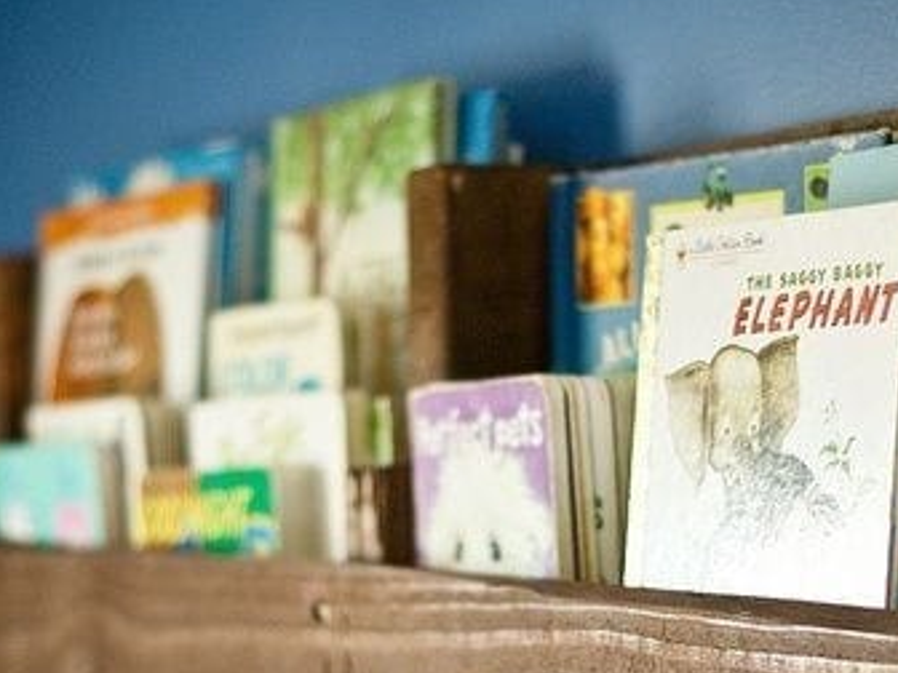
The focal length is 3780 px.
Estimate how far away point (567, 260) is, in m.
1.994
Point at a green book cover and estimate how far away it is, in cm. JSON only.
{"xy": [378, 217], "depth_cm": 212.8}
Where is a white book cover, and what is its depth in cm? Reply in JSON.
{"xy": [773, 407], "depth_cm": 173.6}
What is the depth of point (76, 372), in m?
2.381
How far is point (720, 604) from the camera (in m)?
1.725
